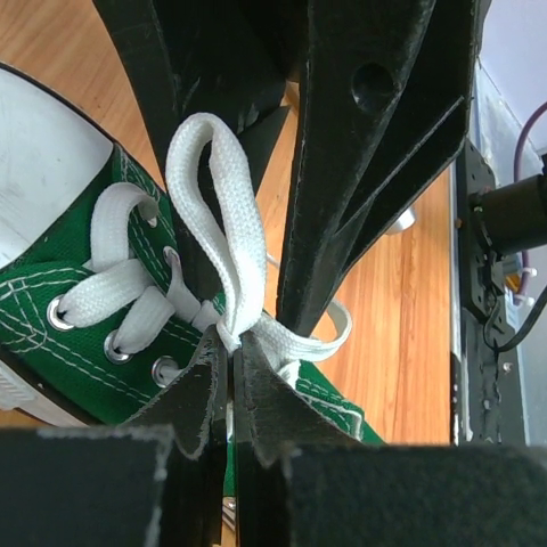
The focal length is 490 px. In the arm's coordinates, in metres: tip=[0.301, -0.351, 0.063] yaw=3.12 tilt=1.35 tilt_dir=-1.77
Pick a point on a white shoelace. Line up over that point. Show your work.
White shoelace: pixel (119, 285)
Where the gripper would land: (232, 336)
Gap right in the image ≈ -0.037 m
Gap up in the image ≈ 0.008 m
Image right, in the arm's axes = (cos(yaw), sin(yaw)) = (cos(3.12), sin(3.12)) = (-1.000, 0.022)
Image up, in the arm's axes = (-sin(yaw), cos(yaw)) = (-0.022, -1.000)
Move = gap right × image right + gap up × image up = -0.037 × (-1.000, 0.022) + 0.008 × (-0.022, -1.000) = (0.037, -0.009) m
New position = tip + move = (0.301, -0.351) + (0.037, -0.009) = (0.338, -0.360) m
Distance to move = √(0.037² + (-0.009)²) = 0.038 m
Lined up already (within 0.02 m)? 0.038 ≥ 0.02, so no
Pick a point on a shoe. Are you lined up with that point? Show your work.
Shoe: pixel (5, 213)
Where the gripper would land: (232, 336)
Gap right in the image ≈ -0.067 m
Gap up in the image ≈ 0.022 m
Image right, in the arm's axes = (cos(yaw), sin(yaw)) = (cos(3.12), sin(3.12)) = (-1.000, 0.022)
Image up, in the arm's axes = (-sin(yaw), cos(yaw)) = (-0.022, -1.000)
Move = gap right × image right + gap up × image up = -0.067 × (-1.000, 0.022) + 0.022 × (-0.022, -1.000) = (0.067, -0.023) m
New position = tip + move = (0.301, -0.351) + (0.067, -0.023) = (0.368, -0.374) m
Distance to move = √(0.067² + (-0.023)²) = 0.071 m
Lined up (within 0.02 m)? 0.071 ≥ 0.02, so no
